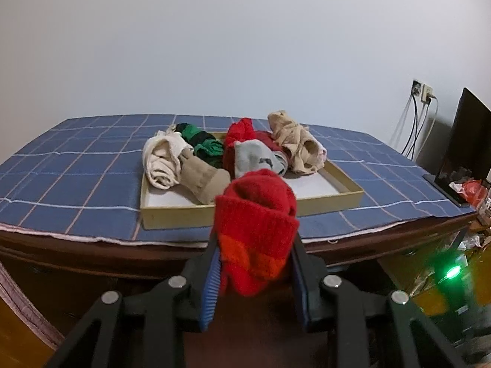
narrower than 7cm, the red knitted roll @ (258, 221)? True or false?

True

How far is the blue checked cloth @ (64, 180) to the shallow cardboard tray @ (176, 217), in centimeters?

23.6

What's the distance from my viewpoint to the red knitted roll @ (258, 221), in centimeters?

10.2

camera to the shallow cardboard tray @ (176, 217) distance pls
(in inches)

9.2

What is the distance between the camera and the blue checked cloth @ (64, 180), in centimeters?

27.5

